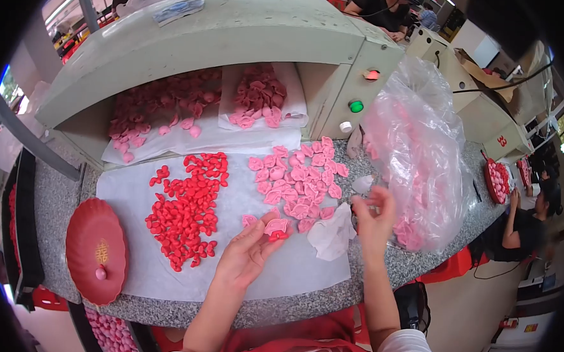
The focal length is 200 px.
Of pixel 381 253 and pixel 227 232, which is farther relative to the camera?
pixel 227 232

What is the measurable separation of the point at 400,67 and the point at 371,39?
0.961 ft

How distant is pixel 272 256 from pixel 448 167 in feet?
1.401

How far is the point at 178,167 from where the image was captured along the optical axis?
0.391 m

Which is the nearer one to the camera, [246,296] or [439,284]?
[246,296]

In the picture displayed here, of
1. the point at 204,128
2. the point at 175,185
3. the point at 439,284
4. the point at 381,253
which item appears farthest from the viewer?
the point at 439,284

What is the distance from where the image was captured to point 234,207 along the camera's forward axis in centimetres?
37.7

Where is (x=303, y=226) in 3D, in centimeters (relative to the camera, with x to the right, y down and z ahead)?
(4.2, 9.8, 37.0)

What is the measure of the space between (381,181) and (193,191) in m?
0.432

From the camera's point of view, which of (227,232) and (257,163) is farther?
(257,163)

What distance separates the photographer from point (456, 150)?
28.9 cm

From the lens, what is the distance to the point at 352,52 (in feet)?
0.762

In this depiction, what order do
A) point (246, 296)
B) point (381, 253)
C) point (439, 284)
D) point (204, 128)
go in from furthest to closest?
1. point (439, 284)
2. point (204, 128)
3. point (246, 296)
4. point (381, 253)

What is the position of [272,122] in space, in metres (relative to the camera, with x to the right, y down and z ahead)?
(-0.022, -0.123, 0.440)

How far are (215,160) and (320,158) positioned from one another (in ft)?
0.760

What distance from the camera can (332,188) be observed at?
1.331 feet

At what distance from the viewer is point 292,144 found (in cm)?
43.4

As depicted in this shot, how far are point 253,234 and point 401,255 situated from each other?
35.7cm

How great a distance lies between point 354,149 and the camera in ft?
1.427

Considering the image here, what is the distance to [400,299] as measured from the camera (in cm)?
48.4

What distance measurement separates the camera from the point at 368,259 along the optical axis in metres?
0.280

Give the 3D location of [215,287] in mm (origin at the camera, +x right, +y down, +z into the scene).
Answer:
(-99, 163, 241)

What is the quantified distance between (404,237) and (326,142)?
29.6 cm
